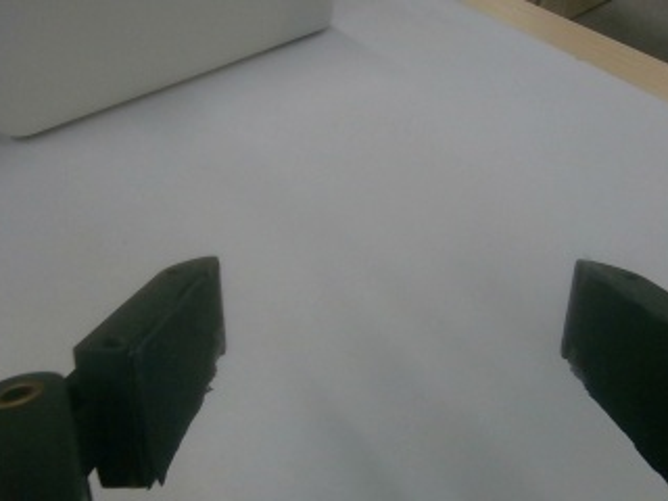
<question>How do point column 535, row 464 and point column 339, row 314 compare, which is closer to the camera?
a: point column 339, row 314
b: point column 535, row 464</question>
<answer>b</answer>
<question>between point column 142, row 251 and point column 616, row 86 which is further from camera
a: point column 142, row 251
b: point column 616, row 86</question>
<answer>b</answer>
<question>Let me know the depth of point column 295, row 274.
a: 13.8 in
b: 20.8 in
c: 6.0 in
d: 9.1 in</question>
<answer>d</answer>
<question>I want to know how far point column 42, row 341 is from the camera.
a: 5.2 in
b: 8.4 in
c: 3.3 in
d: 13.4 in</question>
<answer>b</answer>
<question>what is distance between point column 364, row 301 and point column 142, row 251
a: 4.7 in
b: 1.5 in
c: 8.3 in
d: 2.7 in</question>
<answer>a</answer>
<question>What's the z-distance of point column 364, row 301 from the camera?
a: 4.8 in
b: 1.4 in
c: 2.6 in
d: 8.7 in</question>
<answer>d</answer>
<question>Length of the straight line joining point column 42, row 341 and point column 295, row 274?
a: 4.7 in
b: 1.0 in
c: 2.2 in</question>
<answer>a</answer>
